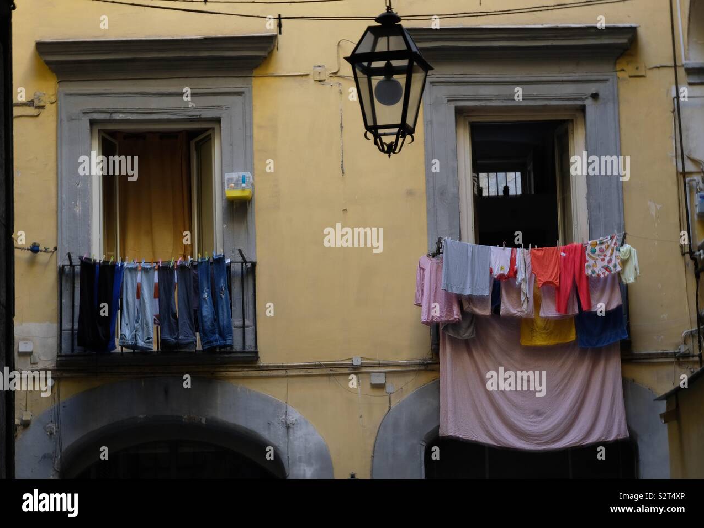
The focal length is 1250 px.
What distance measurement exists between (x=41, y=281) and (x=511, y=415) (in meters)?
5.21

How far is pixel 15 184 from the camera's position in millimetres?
13653

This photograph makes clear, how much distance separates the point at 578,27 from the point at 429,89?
5.85ft

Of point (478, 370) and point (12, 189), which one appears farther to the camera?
point (478, 370)

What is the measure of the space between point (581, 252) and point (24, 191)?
603cm

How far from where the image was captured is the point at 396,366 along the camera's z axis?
13374 millimetres

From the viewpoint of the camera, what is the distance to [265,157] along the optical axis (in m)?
13.8

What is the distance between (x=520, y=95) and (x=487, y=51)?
0.62m

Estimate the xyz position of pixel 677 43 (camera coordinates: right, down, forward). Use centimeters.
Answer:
(364, -246, 1399)

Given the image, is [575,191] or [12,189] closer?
[12,189]

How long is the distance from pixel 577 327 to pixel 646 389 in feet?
3.43

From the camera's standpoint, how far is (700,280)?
44.4 ft

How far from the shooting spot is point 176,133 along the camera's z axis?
46.8ft

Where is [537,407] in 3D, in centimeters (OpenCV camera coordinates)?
(194, 150, 1308)

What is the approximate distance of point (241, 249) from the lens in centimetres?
1356

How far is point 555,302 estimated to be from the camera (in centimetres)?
1287

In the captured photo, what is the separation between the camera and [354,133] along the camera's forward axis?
1384 centimetres

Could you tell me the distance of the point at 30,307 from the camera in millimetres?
13387

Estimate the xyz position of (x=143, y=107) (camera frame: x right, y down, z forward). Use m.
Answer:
(-2.30, -1.73, 13.80)

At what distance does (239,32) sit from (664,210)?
16.8ft

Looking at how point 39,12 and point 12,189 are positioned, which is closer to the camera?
point 12,189
